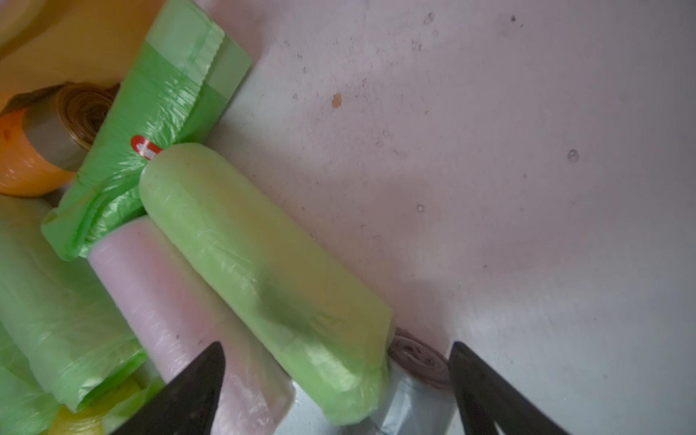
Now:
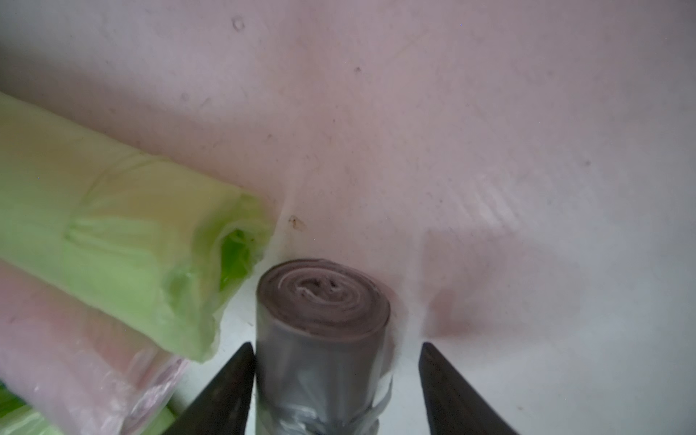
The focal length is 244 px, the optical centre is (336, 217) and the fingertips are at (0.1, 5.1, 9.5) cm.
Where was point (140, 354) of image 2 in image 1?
[281, 399]
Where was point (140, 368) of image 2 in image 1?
[279, 409]
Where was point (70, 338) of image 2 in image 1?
[239, 371]
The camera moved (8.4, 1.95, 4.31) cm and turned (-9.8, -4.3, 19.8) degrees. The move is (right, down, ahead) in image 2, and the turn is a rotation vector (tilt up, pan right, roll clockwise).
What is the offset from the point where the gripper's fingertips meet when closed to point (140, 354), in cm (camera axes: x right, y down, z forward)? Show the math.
Match in image 1: (281, 399)
Lens distortion: small
With the camera's turn undone = (281, 399) rotated by (9.8, 4.3, -19.8) degrees = (355, 345)
Disparity in x = 355 - 140 = 215 px
Pixels from centre = 355 - 336 = 19 px
Depth = (focal length × move right - pixels from centre × move ahead) / disparity = (244 × 8.4 - 19 × 4.31) / 215 = (2049.6 - 81.89) / 215 = 1967.71 / 215 = 9.2 cm
Right of the camera ≈ -7.3 cm
Down from the camera ≈ 4.8 cm
From the fingertips = (right, down, depth) - fingertips = (-7.3, 4.8, 9.2) - (0.1, 5.1, 9.5) = (-7.4, -0.3, -0.3) cm
Is that point where the fingertips would close? no
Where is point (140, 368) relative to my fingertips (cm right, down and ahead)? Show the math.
Match in image 1: (279, 409)
Lens distortion: small
With the camera's turn undone = (279, 409) rotated by (9.8, 4.3, -19.8) degrees = (356, 353)
Disparity in x = 356 - 140 = 216 px
Pixels from centre = 356 - 336 = 20 px
Depth = (focal length × move right - pixels from centre × move ahead) / disparity = (244 × 8.4 - 20 × 4.31) / 216 = (2049.6 - 86.2) / 216 = 1963.4 / 216 = 9.1 cm
Right of the camera ≈ -7.3 cm
Down from the camera ≈ 5.3 cm
From the fingertips = (right, down, depth) - fingertips = (-7.3, 5.3, 9.1) - (0.1, 5.1, 9.5) = (-7.4, 0.2, -0.4) cm
Is that point where the fingertips would close? no
